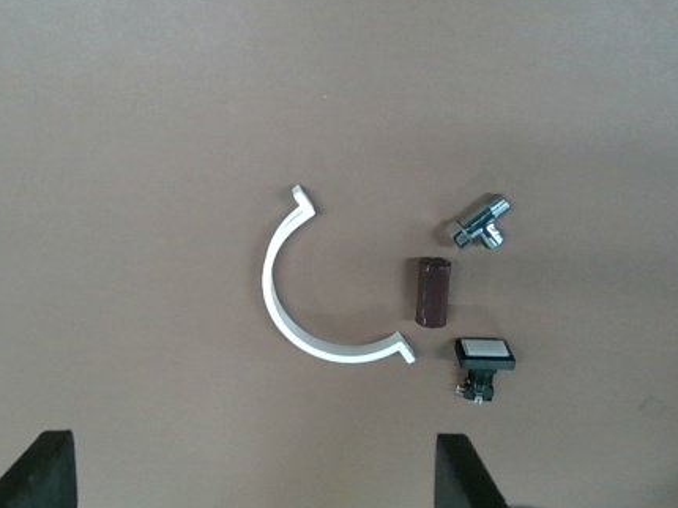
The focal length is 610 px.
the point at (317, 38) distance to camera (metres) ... 0.52
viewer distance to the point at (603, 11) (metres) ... 0.53
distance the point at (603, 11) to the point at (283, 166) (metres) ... 0.30
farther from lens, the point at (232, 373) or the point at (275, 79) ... point at (232, 373)
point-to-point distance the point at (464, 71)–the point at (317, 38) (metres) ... 0.13
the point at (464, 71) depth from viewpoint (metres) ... 0.54
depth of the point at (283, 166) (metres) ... 0.55
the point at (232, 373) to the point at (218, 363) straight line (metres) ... 0.02
